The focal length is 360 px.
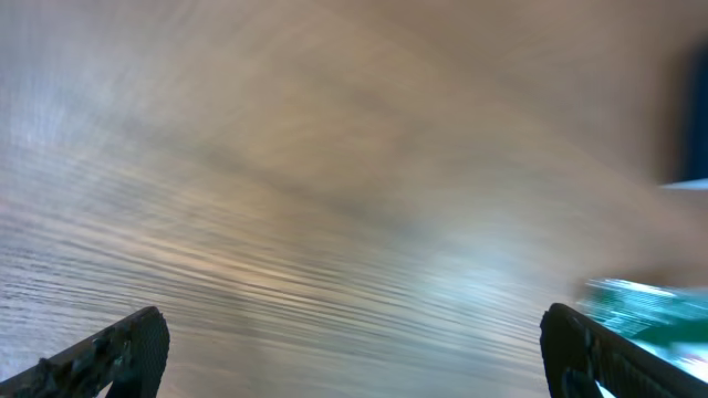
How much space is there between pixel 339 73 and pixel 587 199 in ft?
0.597

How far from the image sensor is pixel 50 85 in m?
0.125

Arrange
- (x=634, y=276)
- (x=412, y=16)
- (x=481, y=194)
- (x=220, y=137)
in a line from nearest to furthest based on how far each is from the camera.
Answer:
(x=220, y=137) → (x=412, y=16) → (x=481, y=194) → (x=634, y=276)

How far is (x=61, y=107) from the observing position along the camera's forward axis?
127 mm

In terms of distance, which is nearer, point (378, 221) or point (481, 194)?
point (378, 221)

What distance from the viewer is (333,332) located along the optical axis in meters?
0.172

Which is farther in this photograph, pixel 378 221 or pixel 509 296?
pixel 509 296

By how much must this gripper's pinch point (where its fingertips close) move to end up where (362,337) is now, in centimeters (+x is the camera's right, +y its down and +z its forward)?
(0.4, 3.5, 8.3)

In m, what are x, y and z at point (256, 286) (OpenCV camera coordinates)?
(-0.043, 0.038, 0.157)

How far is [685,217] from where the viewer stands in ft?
0.902

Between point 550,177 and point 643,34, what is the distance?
0.417 feet

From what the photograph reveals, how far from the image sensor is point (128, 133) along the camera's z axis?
0.135 meters

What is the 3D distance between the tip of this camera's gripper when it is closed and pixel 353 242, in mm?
78

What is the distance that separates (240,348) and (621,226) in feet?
0.840

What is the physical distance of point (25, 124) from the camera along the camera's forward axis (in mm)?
123

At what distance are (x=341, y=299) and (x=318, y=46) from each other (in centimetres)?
11.7

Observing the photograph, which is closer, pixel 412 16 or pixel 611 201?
pixel 412 16

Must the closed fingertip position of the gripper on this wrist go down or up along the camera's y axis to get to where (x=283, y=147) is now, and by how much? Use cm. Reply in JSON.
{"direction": "up", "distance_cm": 5.7}

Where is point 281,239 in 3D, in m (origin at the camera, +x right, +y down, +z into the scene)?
(-0.033, 0.017, 0.159)

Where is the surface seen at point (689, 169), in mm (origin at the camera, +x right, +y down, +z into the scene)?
(244, -22, 260)

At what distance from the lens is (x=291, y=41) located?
0.508 ft

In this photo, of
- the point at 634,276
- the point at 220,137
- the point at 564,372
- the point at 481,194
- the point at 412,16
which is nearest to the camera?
the point at 564,372

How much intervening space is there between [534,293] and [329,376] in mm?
134

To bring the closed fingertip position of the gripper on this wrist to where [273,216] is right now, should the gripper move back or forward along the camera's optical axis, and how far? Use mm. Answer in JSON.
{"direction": "forward", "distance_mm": 62}

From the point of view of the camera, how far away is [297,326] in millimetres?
165

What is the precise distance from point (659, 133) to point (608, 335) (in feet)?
0.847

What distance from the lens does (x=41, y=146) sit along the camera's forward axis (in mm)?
125
